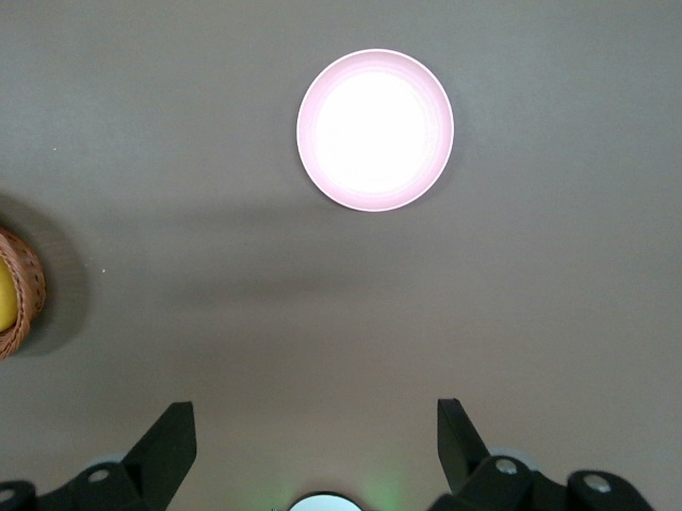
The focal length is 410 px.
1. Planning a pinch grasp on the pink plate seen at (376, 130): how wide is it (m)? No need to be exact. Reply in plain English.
Best guess: 0.20 metres.
